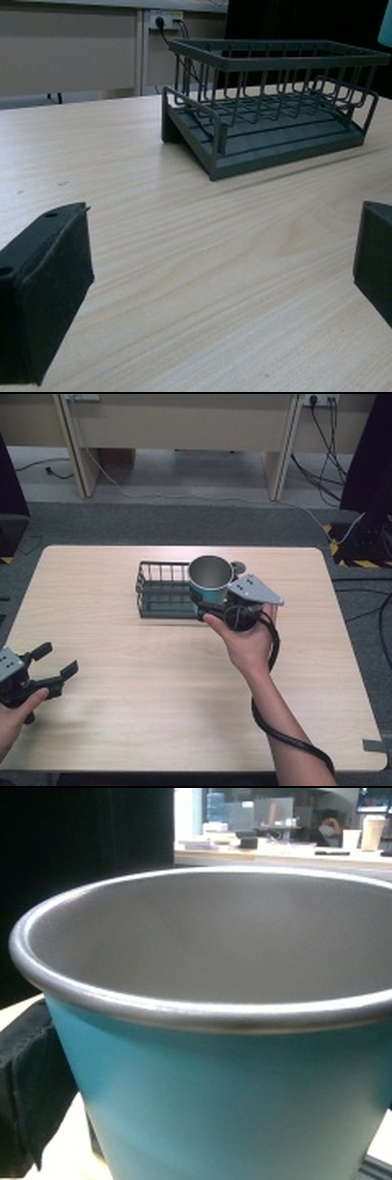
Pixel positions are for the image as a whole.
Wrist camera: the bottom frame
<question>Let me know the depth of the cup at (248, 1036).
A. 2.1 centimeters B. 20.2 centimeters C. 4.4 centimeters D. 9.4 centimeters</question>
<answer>C. 4.4 centimeters</answer>
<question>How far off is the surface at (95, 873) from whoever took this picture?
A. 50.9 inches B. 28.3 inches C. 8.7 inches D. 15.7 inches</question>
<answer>A. 50.9 inches</answer>
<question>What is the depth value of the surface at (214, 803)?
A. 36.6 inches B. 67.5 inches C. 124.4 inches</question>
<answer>C. 124.4 inches</answer>
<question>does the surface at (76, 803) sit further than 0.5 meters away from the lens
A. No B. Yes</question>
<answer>B. Yes</answer>
